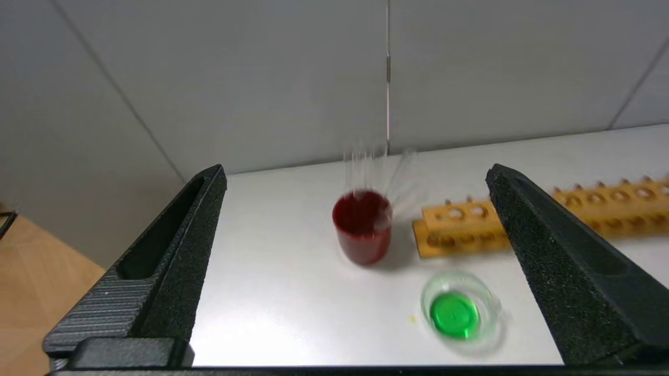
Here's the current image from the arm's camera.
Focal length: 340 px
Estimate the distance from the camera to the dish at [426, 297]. 46.7 centimetres
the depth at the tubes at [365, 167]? 64.4 centimetres
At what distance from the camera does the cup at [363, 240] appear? 43.6 centimetres
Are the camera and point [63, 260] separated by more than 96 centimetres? yes
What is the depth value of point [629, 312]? 6.5 centimetres
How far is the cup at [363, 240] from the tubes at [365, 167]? 23.4 centimetres
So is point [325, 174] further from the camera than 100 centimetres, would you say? no
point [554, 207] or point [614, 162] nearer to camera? point [554, 207]
